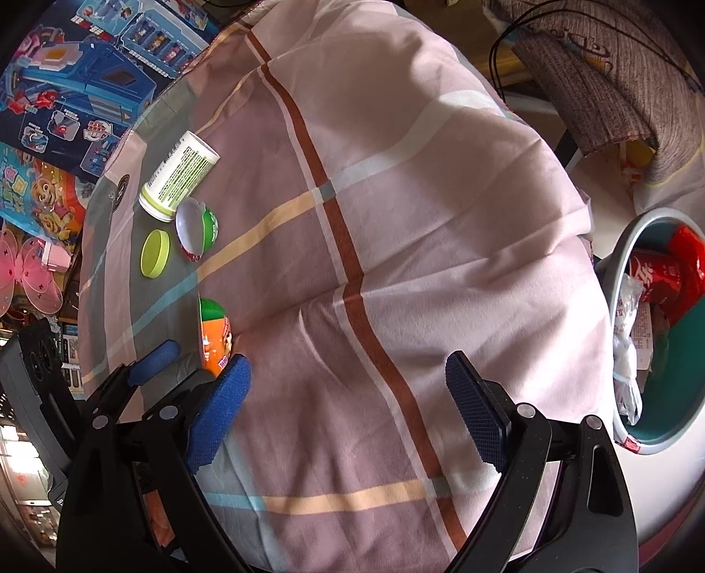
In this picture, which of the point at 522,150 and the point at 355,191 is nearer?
the point at 522,150

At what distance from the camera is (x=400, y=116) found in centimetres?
14.4

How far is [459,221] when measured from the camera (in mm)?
129

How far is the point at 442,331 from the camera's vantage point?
11.5 centimetres

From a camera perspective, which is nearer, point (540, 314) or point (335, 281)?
point (540, 314)

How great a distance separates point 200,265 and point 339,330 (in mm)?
157

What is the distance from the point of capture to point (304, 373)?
155mm

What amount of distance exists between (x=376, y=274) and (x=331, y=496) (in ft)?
0.475

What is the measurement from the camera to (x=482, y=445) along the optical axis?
0.233ft

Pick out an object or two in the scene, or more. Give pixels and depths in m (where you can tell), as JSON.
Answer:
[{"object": "striped bedsheet", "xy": [397, 221], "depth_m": 0.147}, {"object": "red cola can", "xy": [657, 278]}, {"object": "teal trash bin", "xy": [621, 263]}]

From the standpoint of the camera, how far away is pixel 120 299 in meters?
0.289

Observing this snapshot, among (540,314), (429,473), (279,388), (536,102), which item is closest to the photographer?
(540,314)

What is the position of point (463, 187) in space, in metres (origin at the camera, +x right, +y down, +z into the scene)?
(0.061, -0.051, 0.128)

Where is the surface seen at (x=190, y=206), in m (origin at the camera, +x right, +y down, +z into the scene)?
(-0.137, -0.068, 0.199)

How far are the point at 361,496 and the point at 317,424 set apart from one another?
56mm

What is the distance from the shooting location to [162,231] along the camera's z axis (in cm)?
24.6

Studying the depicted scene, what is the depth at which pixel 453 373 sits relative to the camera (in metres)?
0.103

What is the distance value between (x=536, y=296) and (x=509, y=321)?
1.7 centimetres
